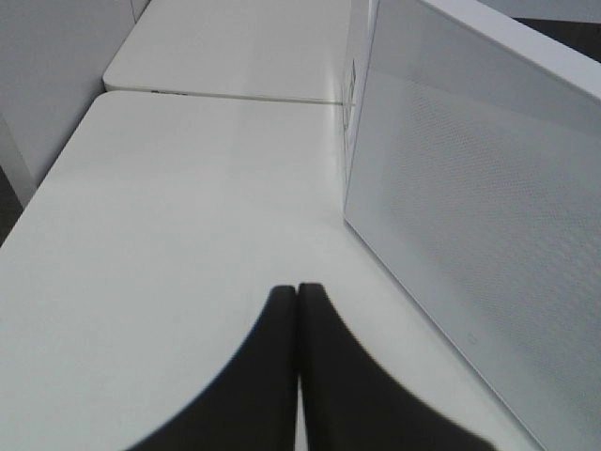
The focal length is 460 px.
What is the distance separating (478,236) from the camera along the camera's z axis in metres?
0.333

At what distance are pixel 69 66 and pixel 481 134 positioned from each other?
51.7cm

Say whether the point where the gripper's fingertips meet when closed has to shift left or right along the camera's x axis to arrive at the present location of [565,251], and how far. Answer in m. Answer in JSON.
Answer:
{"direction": "right", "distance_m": 0.157}

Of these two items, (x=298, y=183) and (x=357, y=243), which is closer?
(x=357, y=243)

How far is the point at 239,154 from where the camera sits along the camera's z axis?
1.909ft

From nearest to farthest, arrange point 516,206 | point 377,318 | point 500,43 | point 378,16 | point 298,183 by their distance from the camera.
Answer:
1. point 500,43
2. point 516,206
3. point 378,16
4. point 377,318
5. point 298,183

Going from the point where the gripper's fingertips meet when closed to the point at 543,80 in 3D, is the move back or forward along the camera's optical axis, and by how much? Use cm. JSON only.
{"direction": "forward", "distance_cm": 12.8}

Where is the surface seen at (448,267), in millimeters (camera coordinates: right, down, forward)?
(120, 50, 374)

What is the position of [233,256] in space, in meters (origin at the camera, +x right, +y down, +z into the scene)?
(-0.066, 0.052, 0.467)

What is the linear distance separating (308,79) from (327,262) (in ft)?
1.163

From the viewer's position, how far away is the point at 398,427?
6.2cm

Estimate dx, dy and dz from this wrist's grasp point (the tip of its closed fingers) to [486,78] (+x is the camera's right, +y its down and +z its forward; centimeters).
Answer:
(11.3, -10.8, 16.0)

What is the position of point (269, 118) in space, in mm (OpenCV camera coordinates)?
(-40, -119, 638)

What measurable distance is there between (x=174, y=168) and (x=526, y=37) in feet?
1.340

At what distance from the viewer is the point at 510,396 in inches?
14.33

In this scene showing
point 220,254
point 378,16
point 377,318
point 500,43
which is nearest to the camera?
point 500,43

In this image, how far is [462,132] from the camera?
314mm

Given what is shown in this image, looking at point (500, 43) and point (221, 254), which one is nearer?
point (500, 43)

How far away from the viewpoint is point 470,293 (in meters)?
0.361

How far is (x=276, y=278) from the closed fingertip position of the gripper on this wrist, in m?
0.331

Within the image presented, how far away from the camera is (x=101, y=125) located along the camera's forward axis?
2.012 feet

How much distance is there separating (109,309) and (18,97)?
256mm

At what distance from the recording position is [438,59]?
308 mm

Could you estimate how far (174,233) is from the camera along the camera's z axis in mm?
486

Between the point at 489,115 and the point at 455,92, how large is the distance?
2.9cm

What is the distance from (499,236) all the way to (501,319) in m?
0.068

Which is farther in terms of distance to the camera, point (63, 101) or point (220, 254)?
point (63, 101)
